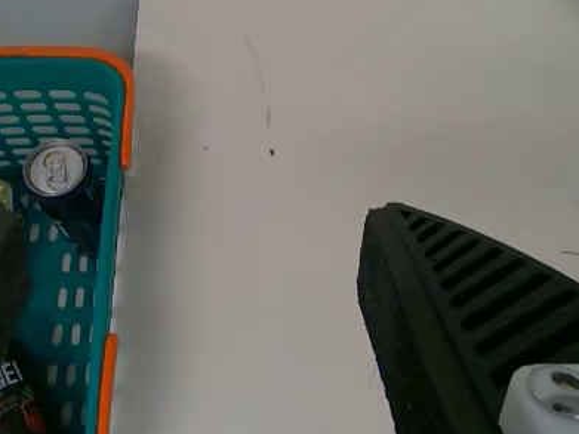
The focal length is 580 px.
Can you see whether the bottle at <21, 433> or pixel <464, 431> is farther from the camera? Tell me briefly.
I'd go with the bottle at <21, 433>.
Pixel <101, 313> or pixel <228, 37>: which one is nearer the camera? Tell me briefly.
pixel <101, 313>
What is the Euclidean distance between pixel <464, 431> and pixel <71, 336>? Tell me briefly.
That's roughly 0.553 meters.
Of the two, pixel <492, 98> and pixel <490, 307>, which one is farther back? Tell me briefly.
Pixel <492, 98> sits farther back.
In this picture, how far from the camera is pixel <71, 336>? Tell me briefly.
About 0.565 meters from the camera.
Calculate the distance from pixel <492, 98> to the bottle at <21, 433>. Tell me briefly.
I get 0.497 meters.
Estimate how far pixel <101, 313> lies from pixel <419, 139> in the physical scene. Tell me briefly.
approx 0.303 meters
